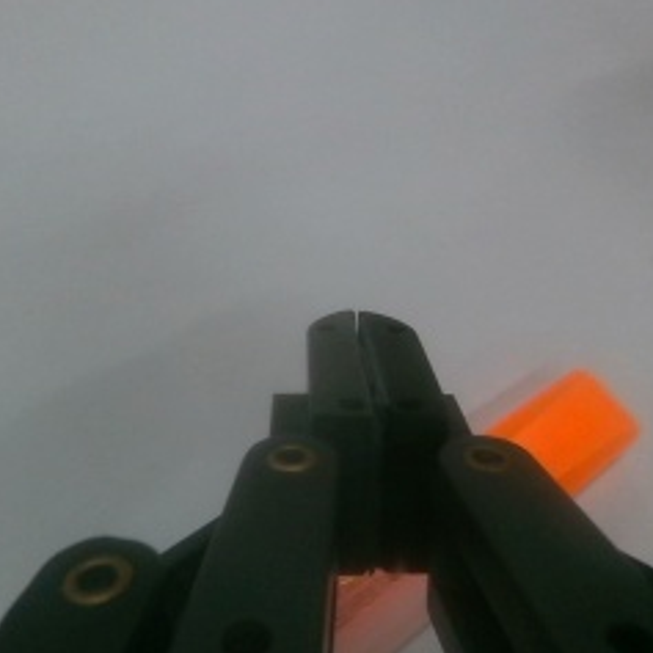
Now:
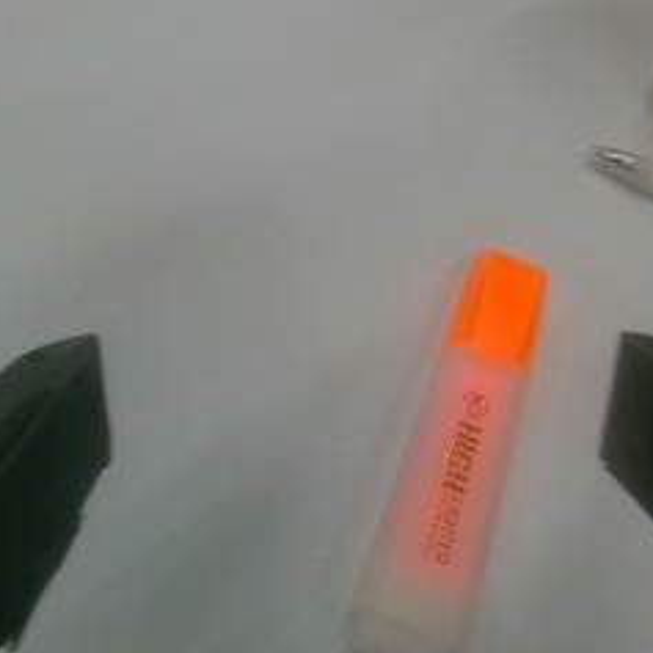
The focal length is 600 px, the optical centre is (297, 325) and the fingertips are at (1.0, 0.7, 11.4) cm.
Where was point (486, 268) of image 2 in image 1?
[552, 397]
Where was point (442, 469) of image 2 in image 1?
out of view
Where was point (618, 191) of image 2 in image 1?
out of view
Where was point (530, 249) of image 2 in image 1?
[608, 377]
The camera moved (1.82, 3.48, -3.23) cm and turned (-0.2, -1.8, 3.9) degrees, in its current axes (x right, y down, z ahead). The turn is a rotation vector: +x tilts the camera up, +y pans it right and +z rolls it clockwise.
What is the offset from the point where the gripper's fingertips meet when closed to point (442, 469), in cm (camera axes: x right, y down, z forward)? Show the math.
Match in image 1: out of view, so can't triangulate
Estimated depth ≈ 15.4 cm
Right of the camera = (x − centre x) × depth / focal length = (442 − 297) × 15.4 / 600 = 3.7 cm
Down from the camera = (y − centre y) × depth / focal length = (469 − 325) × 15.4 / 600 = 3.7 cm
Offset = (right, down, depth) − fingertips = (3.7, 3.7, 15.4) − (1.0, 0.7, 11.4) = (2.7, 3.0, 4.0) cm
Between the fingers? no
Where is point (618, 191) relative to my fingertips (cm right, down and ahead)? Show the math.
Match in image 1: out of view, so can't triangulate
Estimated depth ≈ 22.6 cm
Right of the camera = (x − centre x) × depth / focal length = (618 − 297) × 22.6 / 600 = 12.1 cm
Down from the camera = (y − centre y) × depth / focal length = (191 − 325) × 22.6 / 600 = -5.0 cm
Offset = (right, down, depth) − fingertips = (12.1, -5.0, 22.6) − (1.0, 0.7, 11.4) = (11.1, -5.7, 11.2) cm
Between the fingers? no
